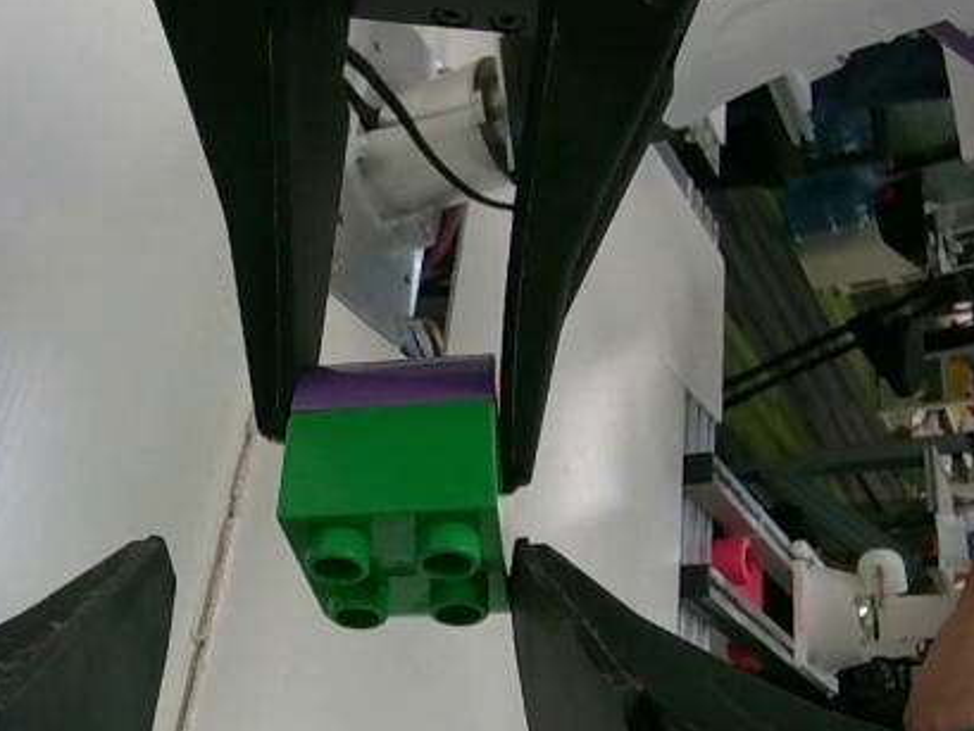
What's the small green brick seen at (394, 486)'s width? Answer: 1.2 inches
What's the camera depth reading for the small green brick seen at (394, 486)? Answer: 5.2 inches
